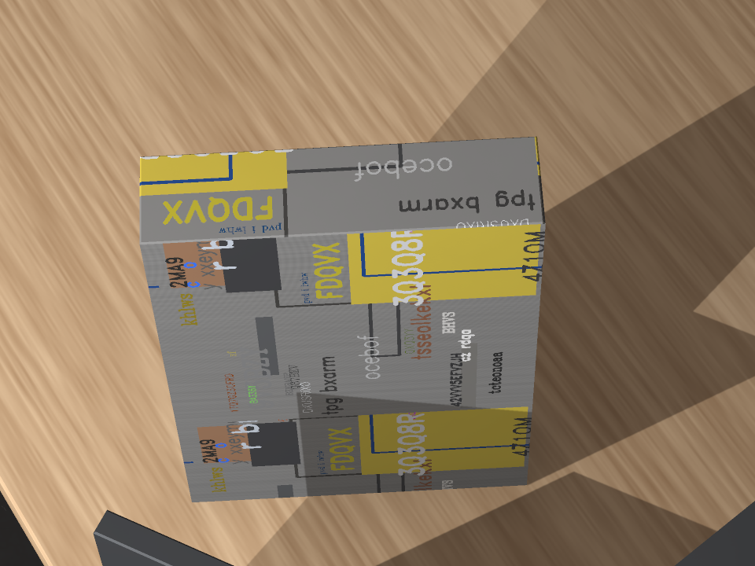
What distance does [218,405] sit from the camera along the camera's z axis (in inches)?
52.41

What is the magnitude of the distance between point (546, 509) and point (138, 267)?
298 mm

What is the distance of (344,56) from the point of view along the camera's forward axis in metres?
1.60

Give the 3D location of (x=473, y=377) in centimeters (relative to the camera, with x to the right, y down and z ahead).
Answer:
(5.1, 5.1, 131.8)

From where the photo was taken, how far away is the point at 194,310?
1241 millimetres

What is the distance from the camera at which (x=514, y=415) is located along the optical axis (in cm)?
135.8

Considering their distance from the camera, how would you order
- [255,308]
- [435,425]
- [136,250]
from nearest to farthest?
[255,308] < [435,425] < [136,250]

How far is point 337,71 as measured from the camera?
5.215 feet

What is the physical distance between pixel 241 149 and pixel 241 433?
261mm

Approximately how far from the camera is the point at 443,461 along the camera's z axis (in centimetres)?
140.3

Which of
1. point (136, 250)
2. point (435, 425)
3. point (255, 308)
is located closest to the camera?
point (255, 308)

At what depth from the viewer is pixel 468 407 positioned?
1347 millimetres

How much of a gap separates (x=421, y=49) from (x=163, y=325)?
16.15 inches

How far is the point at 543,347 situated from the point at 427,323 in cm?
23.2

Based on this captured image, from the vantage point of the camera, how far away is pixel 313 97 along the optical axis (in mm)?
1580

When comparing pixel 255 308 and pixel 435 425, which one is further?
pixel 435 425

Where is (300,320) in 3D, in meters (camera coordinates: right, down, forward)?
(-0.040, 0.019, 1.255)

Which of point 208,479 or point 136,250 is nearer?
point 208,479

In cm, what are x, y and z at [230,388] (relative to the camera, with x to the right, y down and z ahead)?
(-7.9, 5.7, 131.5)

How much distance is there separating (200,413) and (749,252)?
1.252 feet

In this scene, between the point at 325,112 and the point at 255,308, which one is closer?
the point at 255,308

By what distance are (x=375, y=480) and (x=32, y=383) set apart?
8.72 inches

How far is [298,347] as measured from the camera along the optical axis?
1.28 metres
